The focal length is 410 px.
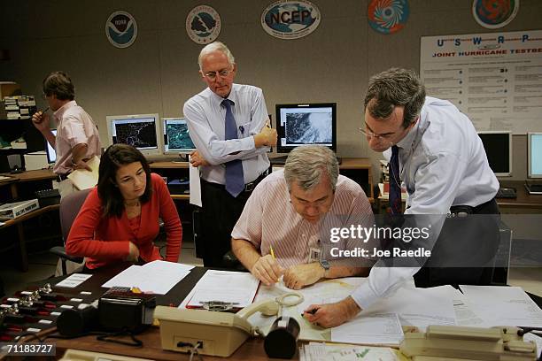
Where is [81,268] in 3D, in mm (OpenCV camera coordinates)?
(-771, 358, 1677)

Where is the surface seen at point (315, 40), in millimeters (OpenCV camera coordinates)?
(400, -1255, 3693)

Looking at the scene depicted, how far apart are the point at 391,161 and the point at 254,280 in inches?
24.5

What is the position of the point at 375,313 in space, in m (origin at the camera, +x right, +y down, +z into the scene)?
(0.29, 0.37, 1.14)

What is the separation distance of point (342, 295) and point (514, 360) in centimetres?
48

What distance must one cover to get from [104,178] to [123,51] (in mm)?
2820

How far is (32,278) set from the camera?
3.30m

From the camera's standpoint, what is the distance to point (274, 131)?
2213mm

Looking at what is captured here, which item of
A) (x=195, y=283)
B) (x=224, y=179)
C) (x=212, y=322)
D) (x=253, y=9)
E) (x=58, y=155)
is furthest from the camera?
(x=253, y=9)

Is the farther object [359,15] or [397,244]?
[359,15]

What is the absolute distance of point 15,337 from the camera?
1.09 meters

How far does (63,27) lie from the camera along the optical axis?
4258 millimetres

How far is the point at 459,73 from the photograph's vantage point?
3.46 metres

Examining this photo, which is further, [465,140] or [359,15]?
[359,15]

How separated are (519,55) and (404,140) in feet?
9.13

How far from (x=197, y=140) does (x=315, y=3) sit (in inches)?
82.3

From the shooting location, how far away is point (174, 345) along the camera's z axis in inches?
39.0

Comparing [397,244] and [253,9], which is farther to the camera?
[253,9]

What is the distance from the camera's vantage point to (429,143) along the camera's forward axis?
46.5 inches

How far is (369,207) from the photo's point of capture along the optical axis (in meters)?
1.53

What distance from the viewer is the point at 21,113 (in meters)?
4.21

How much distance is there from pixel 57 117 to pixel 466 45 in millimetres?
3297

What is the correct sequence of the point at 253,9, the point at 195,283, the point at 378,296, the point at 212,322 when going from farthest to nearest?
1. the point at 253,9
2. the point at 195,283
3. the point at 378,296
4. the point at 212,322
